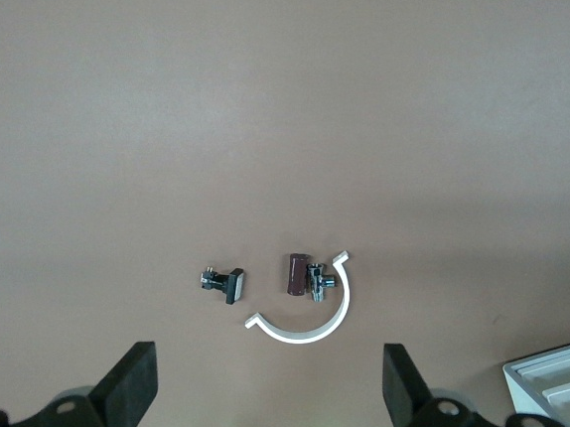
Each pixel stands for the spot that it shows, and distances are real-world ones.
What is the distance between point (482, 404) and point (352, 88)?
56.4 cm

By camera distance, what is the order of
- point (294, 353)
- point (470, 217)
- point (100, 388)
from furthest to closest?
1. point (294, 353)
2. point (470, 217)
3. point (100, 388)

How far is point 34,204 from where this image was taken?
623mm

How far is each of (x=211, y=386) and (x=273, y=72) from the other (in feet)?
1.72

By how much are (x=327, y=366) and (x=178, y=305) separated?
0.27m

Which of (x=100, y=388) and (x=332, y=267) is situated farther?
(x=332, y=267)

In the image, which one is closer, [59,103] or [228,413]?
[59,103]

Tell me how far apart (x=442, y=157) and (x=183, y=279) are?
0.45 metres

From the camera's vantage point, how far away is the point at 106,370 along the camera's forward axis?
0.66 metres

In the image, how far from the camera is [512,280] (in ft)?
1.96

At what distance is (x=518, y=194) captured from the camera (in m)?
0.58

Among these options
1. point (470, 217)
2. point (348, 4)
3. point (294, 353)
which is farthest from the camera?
point (294, 353)

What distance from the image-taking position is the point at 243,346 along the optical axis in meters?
0.64

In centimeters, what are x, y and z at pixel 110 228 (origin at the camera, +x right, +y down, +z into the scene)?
(-28.0, 2.5, 62.2)

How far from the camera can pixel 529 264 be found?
1.944 feet

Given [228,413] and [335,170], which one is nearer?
[335,170]

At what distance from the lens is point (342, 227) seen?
1.970 ft

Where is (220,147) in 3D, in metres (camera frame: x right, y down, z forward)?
(-0.098, -0.101, 0.592)

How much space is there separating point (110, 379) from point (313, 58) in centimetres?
53.1

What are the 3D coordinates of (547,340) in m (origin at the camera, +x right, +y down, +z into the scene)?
(0.429, 0.207, 0.610)

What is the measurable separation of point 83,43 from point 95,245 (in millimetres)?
310

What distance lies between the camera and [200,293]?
0.63m

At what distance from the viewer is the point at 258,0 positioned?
21.85 inches
